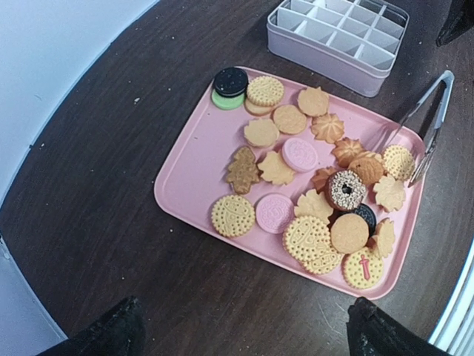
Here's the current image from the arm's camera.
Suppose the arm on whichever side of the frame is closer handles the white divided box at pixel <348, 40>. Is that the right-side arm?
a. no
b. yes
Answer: b.
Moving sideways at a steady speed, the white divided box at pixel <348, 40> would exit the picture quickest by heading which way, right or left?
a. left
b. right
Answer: b.
